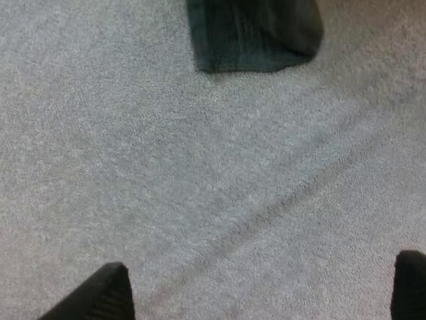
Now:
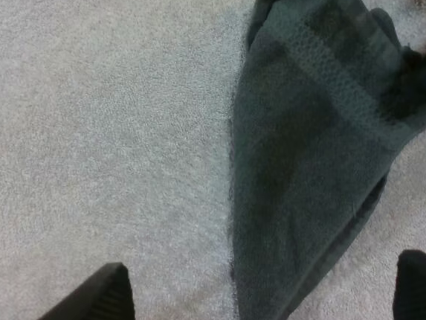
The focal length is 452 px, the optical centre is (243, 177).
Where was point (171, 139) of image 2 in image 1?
[124, 140]
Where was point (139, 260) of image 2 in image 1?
[93, 265]
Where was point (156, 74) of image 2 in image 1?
[107, 73]
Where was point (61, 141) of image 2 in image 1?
[8, 144]
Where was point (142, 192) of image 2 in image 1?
[95, 194]
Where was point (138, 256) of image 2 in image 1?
[92, 260]
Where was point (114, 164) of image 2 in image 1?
[64, 167]
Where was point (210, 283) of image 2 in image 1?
[168, 284]
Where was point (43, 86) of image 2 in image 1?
out of view
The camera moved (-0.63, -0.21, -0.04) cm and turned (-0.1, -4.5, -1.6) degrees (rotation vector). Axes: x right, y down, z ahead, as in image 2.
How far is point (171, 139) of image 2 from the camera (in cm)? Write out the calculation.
Match in image 1: (124, 140)
Lens distortion: small
With the camera's turn undone = (124, 140) rotated by (0.1, 4.5, 1.6) degrees = (162, 137)
Shift in x = 162 - 171 = -9 px, too small to triangulate
Depth ~ 37.0 cm
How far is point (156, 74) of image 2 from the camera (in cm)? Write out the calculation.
Match in image 1: (107, 73)
Lens distortion: small
With the camera's turn undone = (107, 73) rotated by (0.1, 4.5, 1.6) degrees = (148, 71)
Shift in x = 148 - 156 = -8 px, too small to triangulate
Depth ~ 38.9 cm
